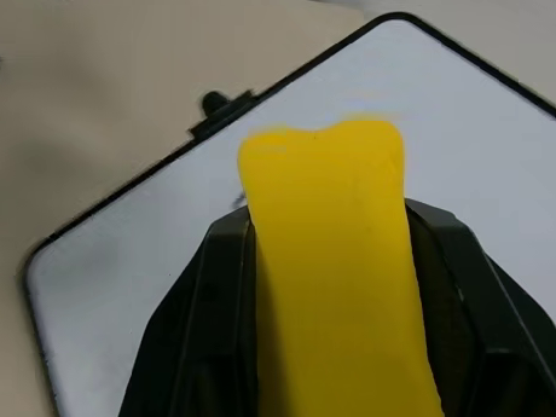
**Distance, the surface at (65, 332) to the surface at (336, 151)?**
13.2 cm

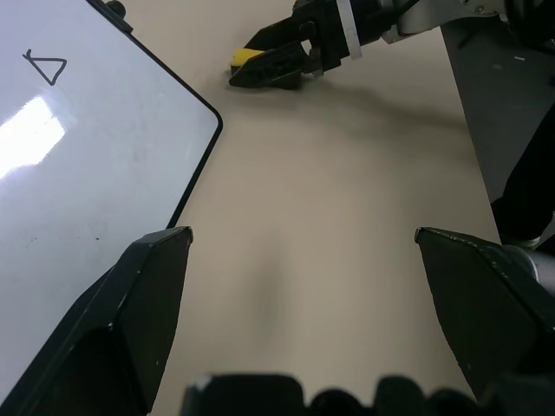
**Distance, the surface at (170, 248) to the surface at (512, 295)?**
7.4 cm

